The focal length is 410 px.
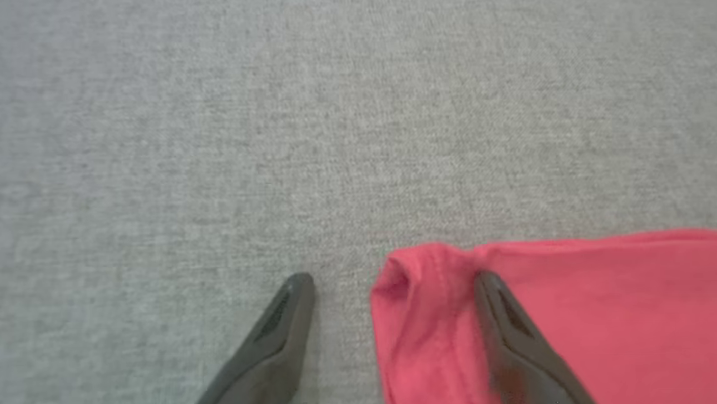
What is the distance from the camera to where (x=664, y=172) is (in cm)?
11.9

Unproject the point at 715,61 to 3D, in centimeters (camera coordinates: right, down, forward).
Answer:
(14.1, -5.7, 15.3)

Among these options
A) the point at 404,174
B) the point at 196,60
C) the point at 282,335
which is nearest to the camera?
the point at 282,335

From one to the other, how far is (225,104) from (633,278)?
0.400ft

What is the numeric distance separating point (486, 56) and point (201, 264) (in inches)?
4.45

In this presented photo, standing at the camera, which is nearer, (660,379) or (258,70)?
(660,379)

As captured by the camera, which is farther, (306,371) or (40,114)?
(40,114)

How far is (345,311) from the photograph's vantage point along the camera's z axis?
0.093m

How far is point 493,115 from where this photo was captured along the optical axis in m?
0.128

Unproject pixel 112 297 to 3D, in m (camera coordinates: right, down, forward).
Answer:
(-0.055, 0.022, 0.094)

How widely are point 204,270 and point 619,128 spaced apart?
130mm

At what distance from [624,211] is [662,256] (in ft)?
0.055

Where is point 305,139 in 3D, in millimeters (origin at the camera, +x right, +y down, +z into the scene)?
(-15, -17, 119)

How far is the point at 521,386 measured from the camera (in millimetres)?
70

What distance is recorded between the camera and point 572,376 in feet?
0.219

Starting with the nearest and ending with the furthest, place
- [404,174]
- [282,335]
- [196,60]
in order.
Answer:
1. [282,335]
2. [404,174]
3. [196,60]

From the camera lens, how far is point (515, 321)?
0.270ft

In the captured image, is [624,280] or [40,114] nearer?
[624,280]

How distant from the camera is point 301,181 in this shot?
112 millimetres

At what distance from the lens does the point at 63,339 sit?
0.089m

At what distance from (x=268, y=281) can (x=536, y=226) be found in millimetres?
71

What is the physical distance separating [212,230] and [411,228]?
49 mm

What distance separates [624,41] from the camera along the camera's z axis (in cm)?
15.5
